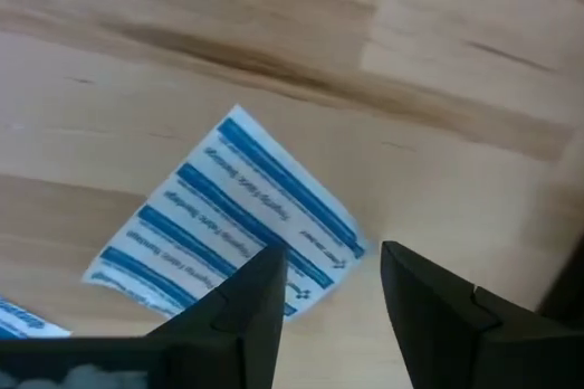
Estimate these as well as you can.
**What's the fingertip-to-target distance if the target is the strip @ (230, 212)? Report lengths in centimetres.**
3.6 cm.

